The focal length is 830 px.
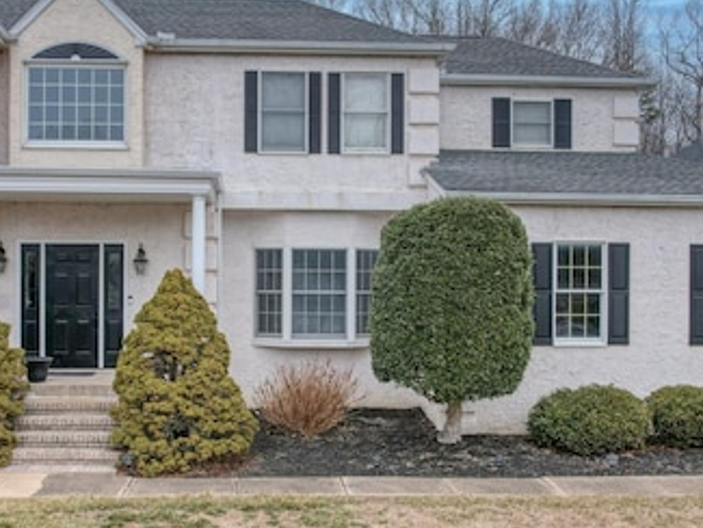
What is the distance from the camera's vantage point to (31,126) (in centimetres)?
1308

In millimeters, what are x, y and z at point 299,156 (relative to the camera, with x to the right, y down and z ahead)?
(-868, -1750, 13739)

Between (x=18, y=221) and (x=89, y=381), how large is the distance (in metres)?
2.98

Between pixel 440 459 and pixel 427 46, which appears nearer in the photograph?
pixel 440 459

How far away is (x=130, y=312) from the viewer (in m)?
13.3

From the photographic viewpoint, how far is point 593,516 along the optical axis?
27.2 ft

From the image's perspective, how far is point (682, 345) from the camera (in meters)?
12.7

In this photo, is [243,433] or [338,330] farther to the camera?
[338,330]

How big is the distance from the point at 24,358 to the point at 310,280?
4.67 meters

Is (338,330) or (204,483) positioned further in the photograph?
(338,330)

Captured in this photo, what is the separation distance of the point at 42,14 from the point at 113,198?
3.25m

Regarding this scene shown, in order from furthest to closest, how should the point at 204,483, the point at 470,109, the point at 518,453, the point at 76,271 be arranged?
the point at 470,109 > the point at 76,271 > the point at 518,453 > the point at 204,483

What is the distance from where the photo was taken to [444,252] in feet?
35.5

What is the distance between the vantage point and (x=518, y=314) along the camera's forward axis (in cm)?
1097

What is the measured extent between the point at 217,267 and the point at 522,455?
17.8 ft

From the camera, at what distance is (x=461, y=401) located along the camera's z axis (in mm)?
11116

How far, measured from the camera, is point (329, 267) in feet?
45.5

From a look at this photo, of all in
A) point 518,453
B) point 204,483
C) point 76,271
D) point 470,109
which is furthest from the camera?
point 470,109

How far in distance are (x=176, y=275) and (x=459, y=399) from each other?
13.2 ft

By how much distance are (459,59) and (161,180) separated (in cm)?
813

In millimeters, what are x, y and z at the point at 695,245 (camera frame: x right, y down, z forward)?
(5137, -262, 12868)

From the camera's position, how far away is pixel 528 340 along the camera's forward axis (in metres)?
11.1

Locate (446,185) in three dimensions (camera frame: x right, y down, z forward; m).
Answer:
(1.42, -1.18, 12.74)
